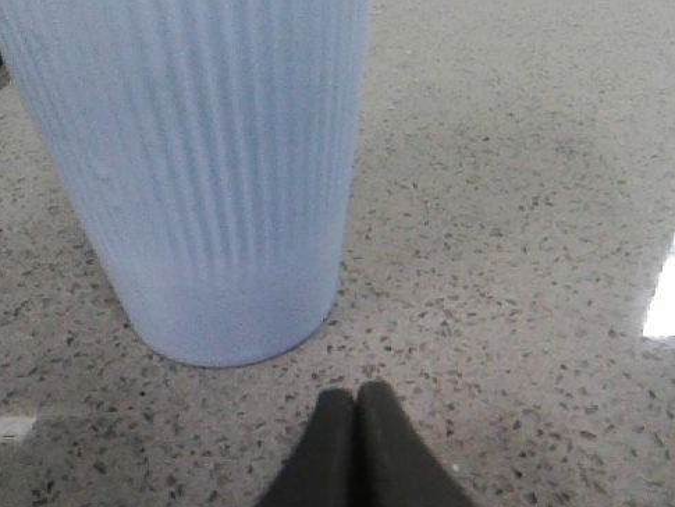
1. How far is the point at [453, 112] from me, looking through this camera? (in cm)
I'd say 28.4 centimeters.
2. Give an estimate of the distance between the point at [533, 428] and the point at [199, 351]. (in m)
Around 0.081 meters, point to point.
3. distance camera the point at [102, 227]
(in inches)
Depth: 5.7 inches.
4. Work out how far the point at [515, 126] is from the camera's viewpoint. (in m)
I'd say 0.272 meters.
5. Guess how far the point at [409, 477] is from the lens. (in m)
Approximately 0.084 meters.
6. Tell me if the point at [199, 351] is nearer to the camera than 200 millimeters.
Yes.
